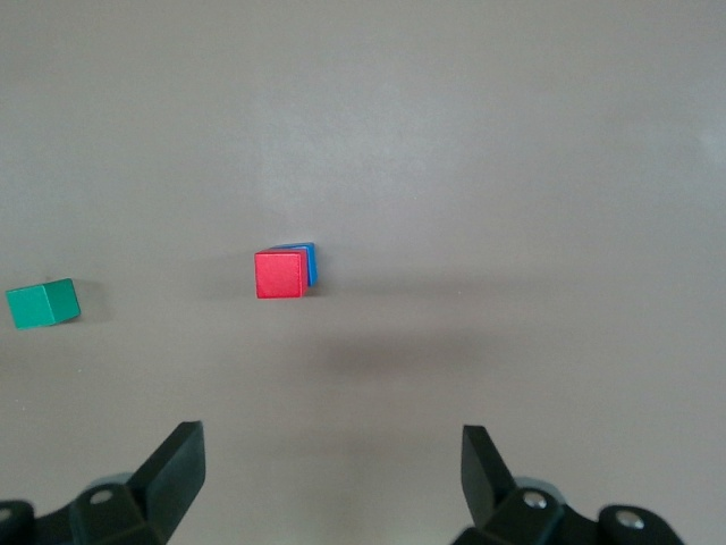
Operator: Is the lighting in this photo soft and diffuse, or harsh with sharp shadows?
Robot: The lighting is soft and diffuse, with faint, blurry shadows.
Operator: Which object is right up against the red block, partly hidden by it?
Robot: A blue block is right behind the red one.
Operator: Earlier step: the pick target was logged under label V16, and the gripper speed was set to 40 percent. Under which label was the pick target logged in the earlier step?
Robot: The pick target was logged under label V16.
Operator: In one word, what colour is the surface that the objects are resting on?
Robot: Grey
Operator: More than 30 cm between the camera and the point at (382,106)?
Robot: yes
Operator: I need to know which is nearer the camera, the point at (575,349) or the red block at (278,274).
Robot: That would be the red block at (278,274).
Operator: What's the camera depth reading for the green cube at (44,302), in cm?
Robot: Roughly 52 cm.
